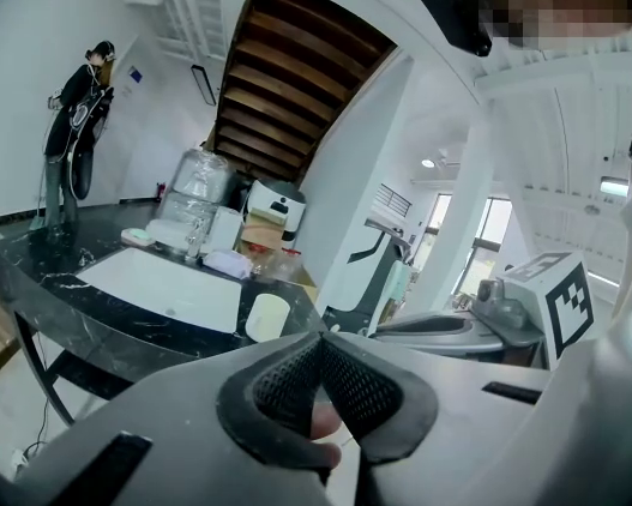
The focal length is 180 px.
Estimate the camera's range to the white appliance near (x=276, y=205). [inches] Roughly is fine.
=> 63 in.
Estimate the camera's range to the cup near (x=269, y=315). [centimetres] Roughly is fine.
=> 40 cm.
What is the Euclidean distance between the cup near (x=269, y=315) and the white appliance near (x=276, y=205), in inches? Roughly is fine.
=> 54 in.
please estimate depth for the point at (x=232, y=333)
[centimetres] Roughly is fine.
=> 39 cm.
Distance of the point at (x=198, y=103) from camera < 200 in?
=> Yes.
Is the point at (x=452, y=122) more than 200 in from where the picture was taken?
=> No.
